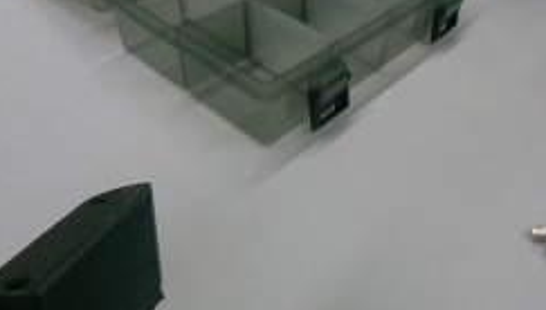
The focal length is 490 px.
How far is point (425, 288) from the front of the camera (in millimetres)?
191

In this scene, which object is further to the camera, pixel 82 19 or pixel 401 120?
pixel 82 19

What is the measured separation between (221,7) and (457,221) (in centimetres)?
16.2

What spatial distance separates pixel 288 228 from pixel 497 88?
165 millimetres

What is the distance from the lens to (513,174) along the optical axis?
9.27 inches

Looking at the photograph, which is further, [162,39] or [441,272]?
[162,39]

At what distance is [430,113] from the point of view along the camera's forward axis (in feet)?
0.877

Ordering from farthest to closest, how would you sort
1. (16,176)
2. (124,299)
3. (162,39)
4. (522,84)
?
(522,84)
(162,39)
(16,176)
(124,299)

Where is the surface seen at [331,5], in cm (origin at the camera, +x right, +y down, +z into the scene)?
(3.6, -9.0, 29.4)

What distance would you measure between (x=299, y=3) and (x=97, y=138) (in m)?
0.146

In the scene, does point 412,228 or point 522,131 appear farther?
point 522,131

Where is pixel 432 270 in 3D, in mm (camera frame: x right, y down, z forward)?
(67, 48, 196)

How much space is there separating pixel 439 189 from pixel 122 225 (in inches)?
7.08

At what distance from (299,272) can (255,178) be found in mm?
55

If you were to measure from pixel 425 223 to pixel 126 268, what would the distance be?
0.161m

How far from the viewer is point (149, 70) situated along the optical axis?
0.954 ft

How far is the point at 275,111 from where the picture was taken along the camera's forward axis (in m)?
0.234

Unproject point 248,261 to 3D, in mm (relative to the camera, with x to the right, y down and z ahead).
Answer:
(-10, 44, 200)

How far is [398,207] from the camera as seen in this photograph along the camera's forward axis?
8.67 inches

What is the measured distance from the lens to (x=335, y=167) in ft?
0.782

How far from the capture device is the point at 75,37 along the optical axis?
1.029ft

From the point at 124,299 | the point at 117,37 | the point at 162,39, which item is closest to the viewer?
the point at 124,299

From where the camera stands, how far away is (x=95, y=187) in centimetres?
22.8
